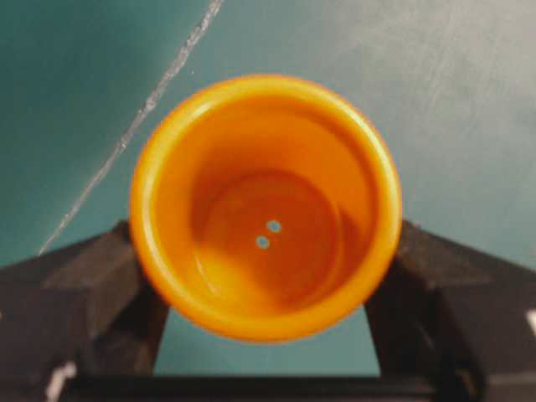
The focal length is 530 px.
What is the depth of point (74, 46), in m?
0.29
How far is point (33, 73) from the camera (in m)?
0.28
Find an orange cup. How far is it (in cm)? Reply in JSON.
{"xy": [265, 206], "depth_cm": 15.9}
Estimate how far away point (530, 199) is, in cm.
28.9
